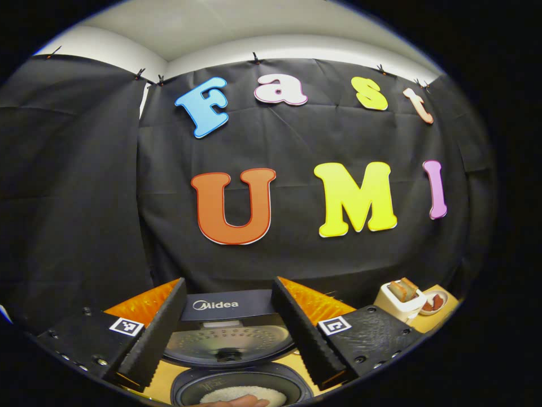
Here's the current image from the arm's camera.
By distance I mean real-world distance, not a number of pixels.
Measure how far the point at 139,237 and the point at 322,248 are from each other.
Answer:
Approximately 0.738 m
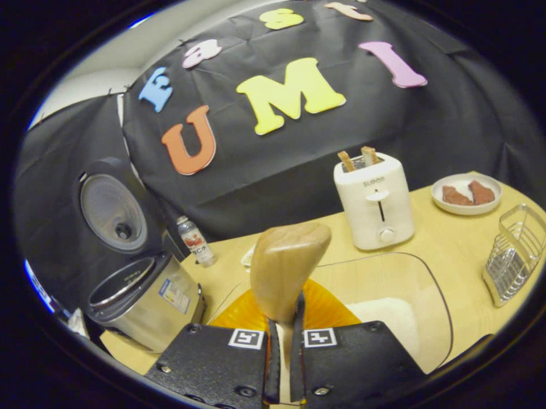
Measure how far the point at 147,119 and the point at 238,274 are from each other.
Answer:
Approximately 1.036 m
